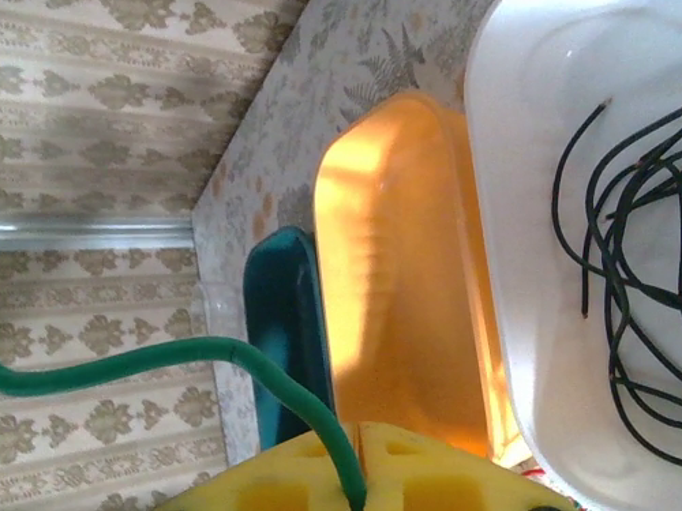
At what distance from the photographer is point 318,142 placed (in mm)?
547

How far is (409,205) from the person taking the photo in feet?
1.375

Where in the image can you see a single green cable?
(90,372)

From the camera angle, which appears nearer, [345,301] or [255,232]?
[345,301]

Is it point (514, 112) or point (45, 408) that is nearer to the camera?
point (514, 112)

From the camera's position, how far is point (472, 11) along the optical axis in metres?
0.358

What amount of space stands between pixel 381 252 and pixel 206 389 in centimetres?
61.3

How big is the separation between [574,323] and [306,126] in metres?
0.376

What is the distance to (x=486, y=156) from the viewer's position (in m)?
0.270

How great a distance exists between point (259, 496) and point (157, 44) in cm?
62.0

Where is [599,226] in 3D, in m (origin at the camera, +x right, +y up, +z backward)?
(0.137, 0.015, -0.279)

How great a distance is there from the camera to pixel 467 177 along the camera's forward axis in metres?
0.285

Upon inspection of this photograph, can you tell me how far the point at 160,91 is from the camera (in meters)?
0.669

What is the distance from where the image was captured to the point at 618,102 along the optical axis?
0.269 metres

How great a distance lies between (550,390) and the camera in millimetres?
262

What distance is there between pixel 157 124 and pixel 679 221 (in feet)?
2.152

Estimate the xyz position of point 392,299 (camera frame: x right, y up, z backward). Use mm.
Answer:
(42, -35, -435)

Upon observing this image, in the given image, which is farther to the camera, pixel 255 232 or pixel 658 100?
pixel 255 232
